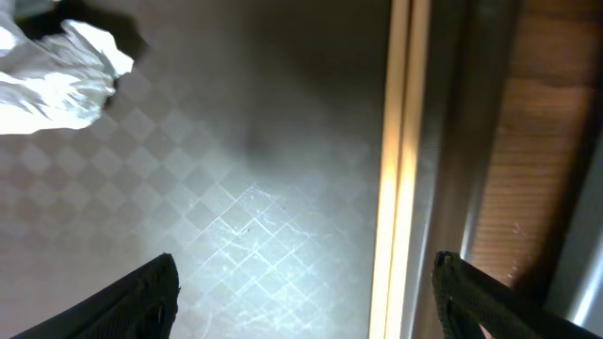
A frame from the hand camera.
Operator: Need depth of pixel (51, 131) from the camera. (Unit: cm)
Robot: 14
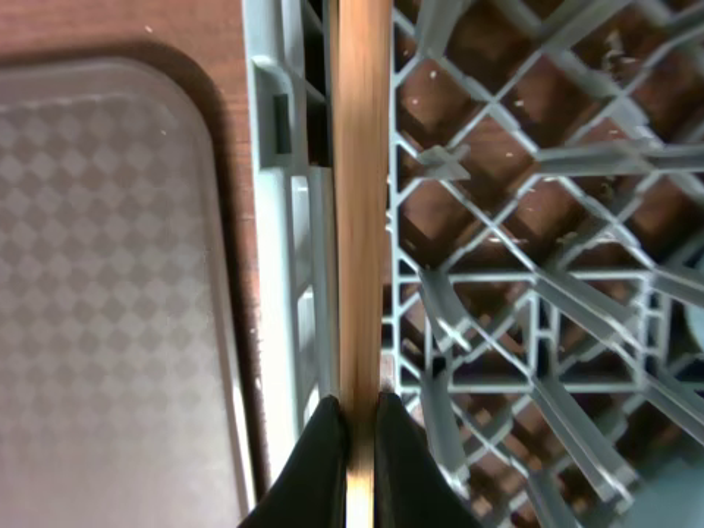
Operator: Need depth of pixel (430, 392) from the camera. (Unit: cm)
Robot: 23
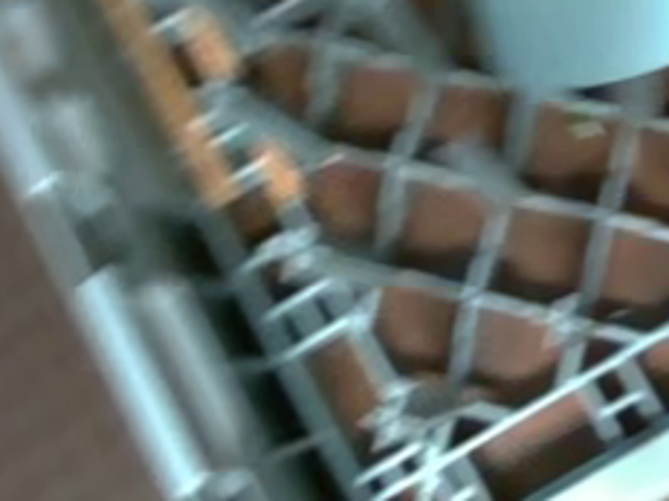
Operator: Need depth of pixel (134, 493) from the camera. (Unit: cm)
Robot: 38
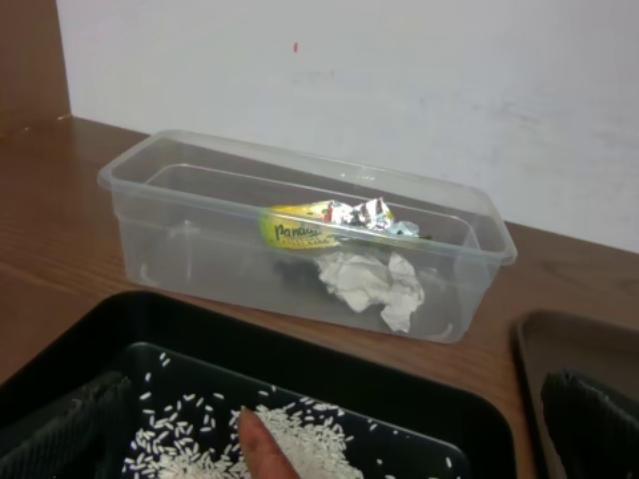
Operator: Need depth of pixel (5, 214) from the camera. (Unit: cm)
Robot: 43
